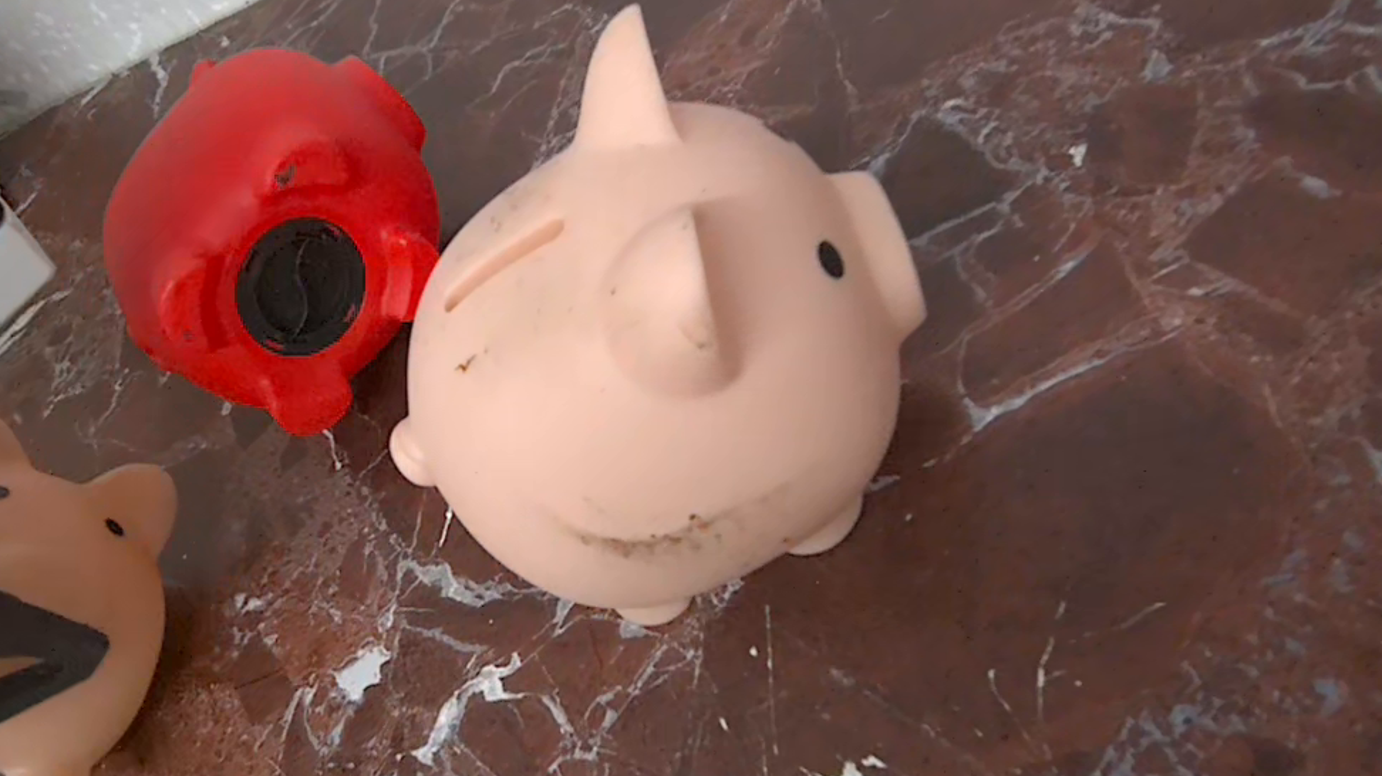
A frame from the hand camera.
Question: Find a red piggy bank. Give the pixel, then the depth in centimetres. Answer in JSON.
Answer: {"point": [249, 176], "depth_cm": 29.3}

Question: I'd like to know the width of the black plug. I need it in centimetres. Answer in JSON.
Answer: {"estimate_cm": 4.4}

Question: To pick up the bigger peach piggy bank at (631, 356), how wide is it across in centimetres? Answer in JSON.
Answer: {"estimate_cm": 10.3}

